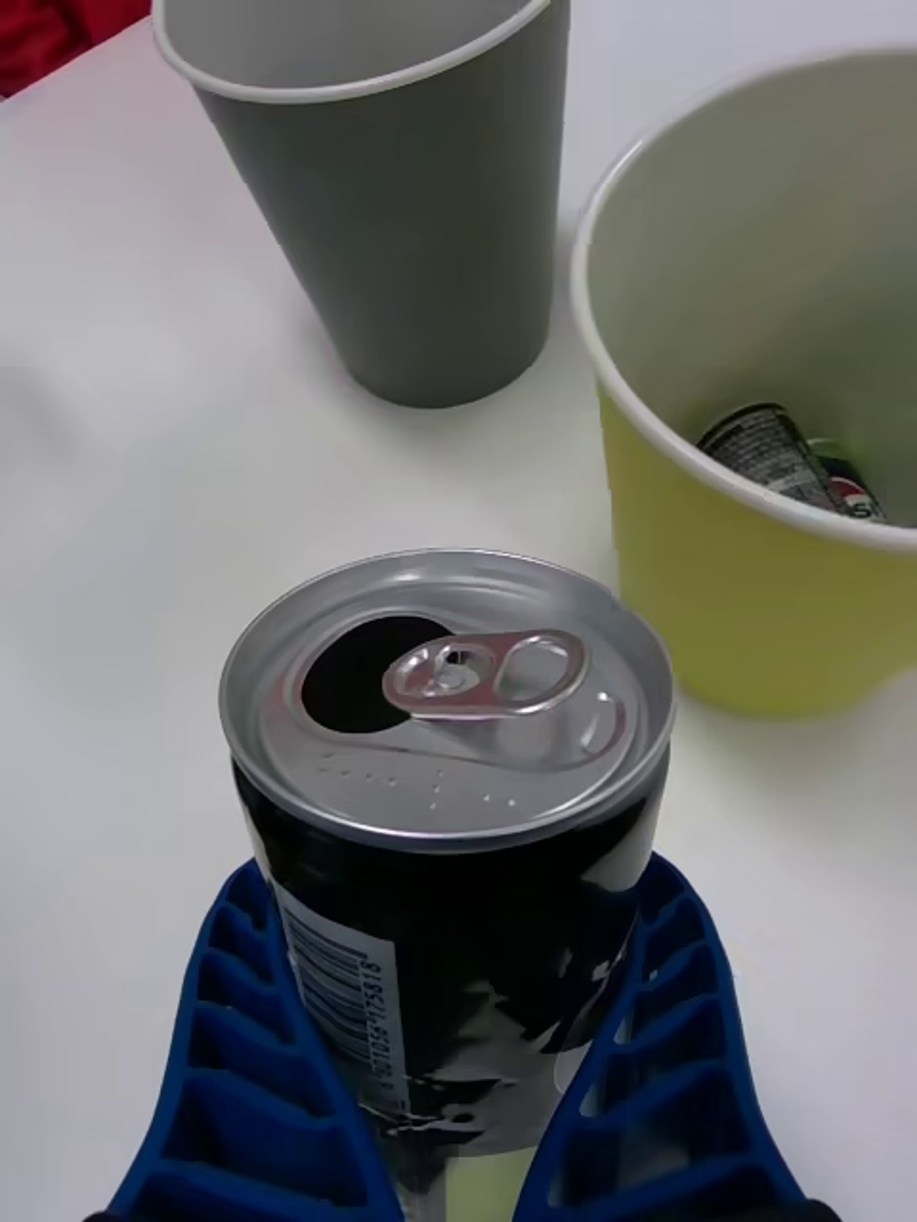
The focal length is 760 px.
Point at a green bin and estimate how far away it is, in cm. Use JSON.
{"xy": [765, 592], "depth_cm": 24.5}
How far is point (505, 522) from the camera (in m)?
0.47
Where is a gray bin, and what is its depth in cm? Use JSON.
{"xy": [411, 230], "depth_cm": 37.4}
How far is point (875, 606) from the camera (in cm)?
23.0
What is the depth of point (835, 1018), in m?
0.33
